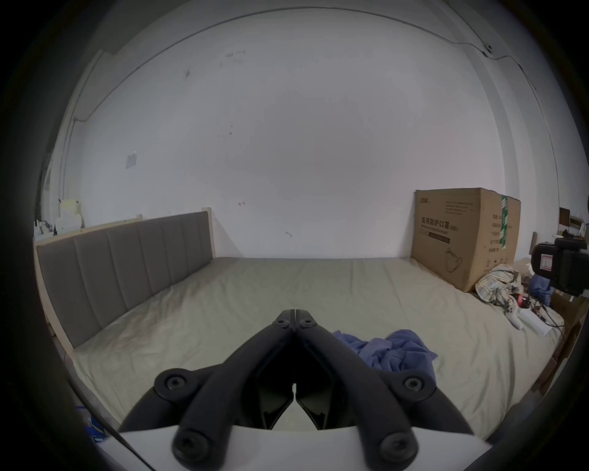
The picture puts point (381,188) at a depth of 42 inches.
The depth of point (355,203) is 44 inches.
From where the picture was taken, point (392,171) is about 41 inches away.
